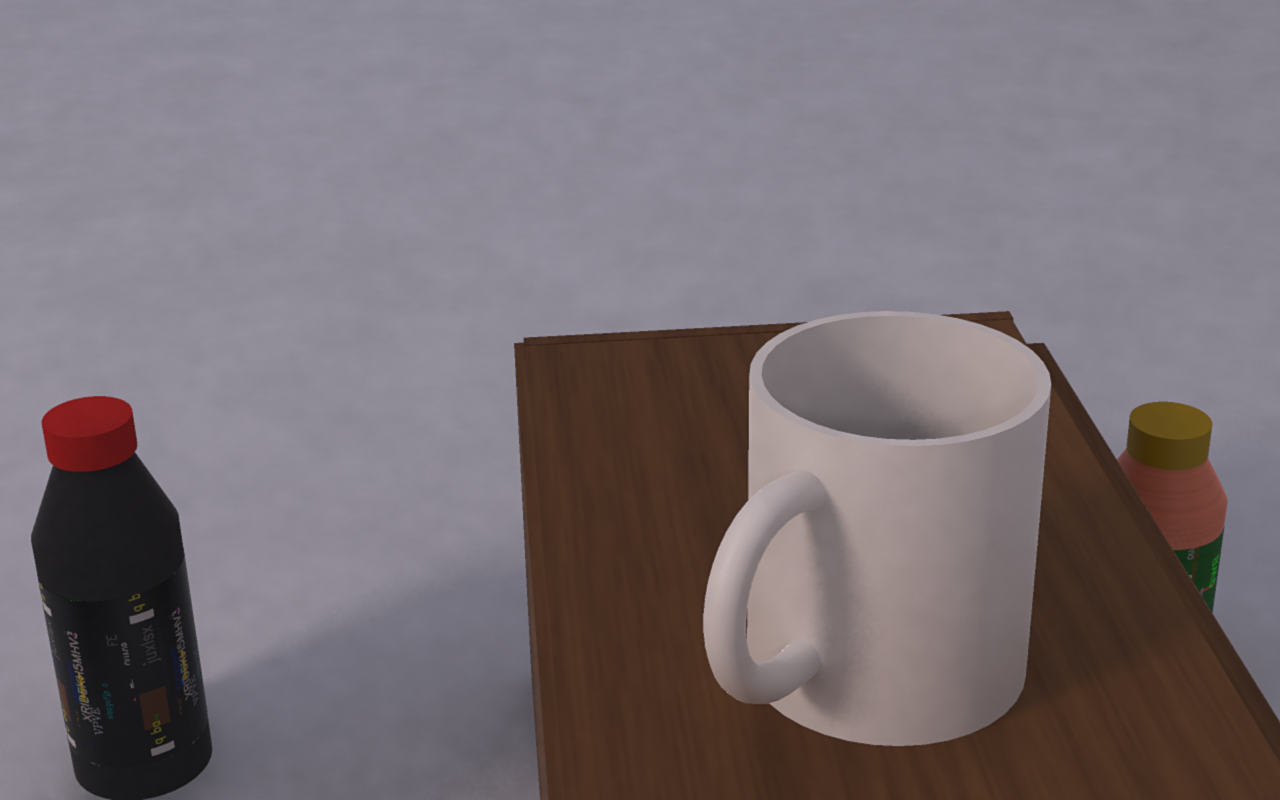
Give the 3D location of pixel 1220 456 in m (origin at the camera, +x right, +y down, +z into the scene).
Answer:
(0.270, 0.026, 0.925)

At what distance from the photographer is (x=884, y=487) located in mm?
466

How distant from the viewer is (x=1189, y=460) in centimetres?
73.1

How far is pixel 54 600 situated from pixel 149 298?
0.45 meters

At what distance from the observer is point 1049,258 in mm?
1132

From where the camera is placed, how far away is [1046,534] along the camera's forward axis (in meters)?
0.59

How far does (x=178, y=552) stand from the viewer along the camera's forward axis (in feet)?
2.27

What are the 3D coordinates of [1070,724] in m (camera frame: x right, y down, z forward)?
(0.110, 0.083, 0.506)

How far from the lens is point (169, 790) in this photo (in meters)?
0.72

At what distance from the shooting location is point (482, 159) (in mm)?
1291

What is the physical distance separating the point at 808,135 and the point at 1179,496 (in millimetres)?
630

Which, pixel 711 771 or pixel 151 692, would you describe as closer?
pixel 711 771

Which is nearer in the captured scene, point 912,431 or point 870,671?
point 870,671

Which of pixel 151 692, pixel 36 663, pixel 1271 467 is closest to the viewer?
pixel 151 692

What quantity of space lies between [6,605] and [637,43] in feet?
2.65

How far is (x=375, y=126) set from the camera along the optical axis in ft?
4.43

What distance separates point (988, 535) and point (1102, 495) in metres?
0.14
